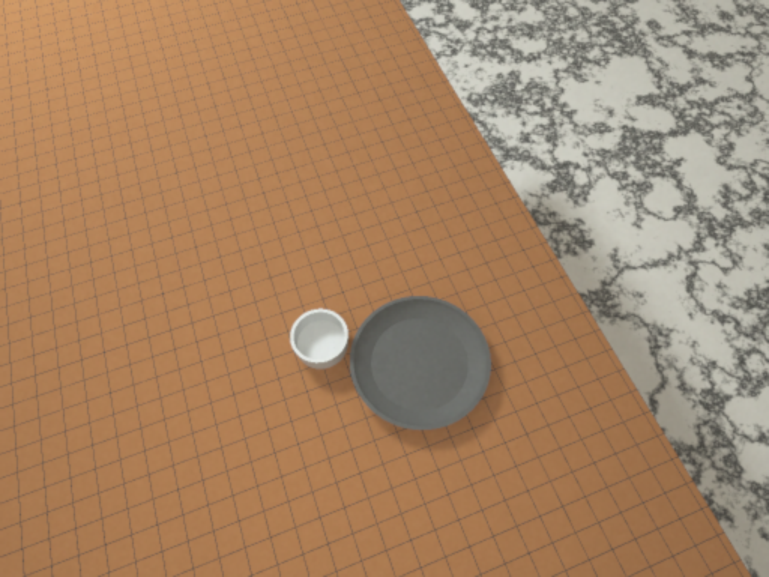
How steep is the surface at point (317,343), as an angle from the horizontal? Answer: Roughly 0°
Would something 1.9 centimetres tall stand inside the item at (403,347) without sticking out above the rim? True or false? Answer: False
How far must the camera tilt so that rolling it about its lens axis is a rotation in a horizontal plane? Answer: Roughly 27°
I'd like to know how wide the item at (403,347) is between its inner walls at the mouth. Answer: Roughly 16.7 centimetres
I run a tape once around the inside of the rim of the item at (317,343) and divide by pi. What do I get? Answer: Roughly 6.4 centimetres
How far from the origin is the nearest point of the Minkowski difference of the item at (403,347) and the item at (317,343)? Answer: Roughly 0.6 centimetres
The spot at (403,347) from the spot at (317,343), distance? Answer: Roughly 11.1 centimetres
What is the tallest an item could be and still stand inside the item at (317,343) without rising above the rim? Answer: Roughly 2.3 centimetres
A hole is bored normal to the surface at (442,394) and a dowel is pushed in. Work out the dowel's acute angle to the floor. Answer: Roughly 90°
